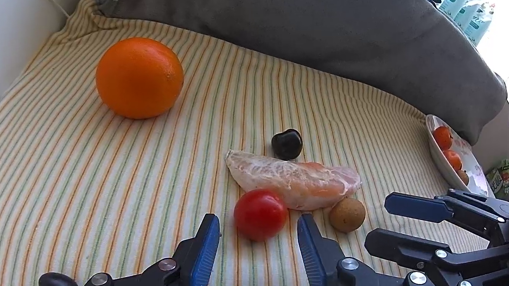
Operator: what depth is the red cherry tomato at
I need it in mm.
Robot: 128
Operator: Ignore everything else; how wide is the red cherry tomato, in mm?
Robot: 32
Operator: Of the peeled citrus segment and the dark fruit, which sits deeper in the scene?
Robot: dark fruit
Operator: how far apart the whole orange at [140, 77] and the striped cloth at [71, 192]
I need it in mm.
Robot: 89
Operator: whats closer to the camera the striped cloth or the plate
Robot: striped cloth
